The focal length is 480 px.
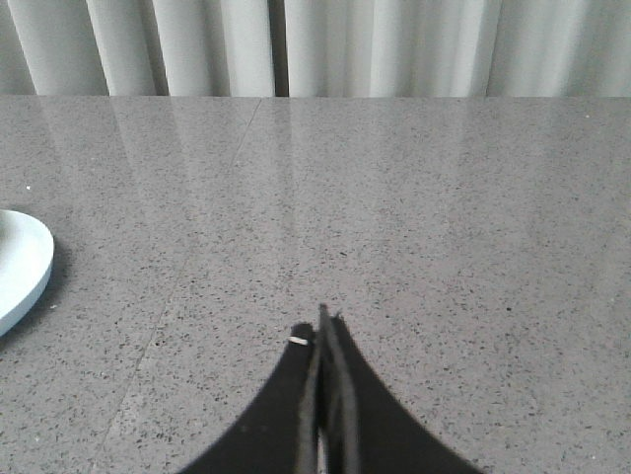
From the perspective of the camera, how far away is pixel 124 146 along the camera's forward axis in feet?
1.85

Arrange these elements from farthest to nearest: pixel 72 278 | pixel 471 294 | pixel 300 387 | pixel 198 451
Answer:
pixel 72 278, pixel 471 294, pixel 198 451, pixel 300 387

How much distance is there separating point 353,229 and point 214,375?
0.582 feet

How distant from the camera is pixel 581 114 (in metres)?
0.61

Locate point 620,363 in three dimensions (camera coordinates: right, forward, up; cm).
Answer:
(18.4, 29.3, -8.3)

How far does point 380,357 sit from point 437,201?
7.66 inches

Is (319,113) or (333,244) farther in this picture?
(319,113)

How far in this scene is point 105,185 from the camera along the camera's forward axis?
1.603ft

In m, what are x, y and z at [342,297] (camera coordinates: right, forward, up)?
(0.021, 0.345, -0.051)

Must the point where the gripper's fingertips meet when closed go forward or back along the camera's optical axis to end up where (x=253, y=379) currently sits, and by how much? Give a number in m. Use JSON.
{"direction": "forward", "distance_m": 0.172}

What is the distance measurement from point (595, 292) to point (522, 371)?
0.329 ft

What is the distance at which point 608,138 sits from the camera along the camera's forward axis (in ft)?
1.81

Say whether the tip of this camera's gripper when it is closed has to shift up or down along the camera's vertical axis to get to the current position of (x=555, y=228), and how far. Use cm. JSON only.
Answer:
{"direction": "up", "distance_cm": 2.9}

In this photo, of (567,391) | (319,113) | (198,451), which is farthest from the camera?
(319,113)

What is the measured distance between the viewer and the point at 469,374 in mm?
289

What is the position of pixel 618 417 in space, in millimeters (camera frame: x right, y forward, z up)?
(165, 264, -103)

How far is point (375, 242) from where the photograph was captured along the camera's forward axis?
0.40 metres

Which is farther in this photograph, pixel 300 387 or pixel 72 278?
pixel 72 278

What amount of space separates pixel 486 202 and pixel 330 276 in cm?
17.6

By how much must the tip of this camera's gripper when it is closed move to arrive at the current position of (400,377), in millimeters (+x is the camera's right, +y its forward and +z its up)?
(49, 171, -58)

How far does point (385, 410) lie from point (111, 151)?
0.55 m

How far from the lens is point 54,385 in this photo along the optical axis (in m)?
0.29

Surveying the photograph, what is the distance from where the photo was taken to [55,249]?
0.40 metres

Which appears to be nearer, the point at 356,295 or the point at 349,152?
the point at 356,295

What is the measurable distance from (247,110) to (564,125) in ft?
1.29

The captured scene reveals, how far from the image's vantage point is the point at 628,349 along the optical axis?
302 millimetres

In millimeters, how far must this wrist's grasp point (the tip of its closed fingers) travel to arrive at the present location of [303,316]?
216
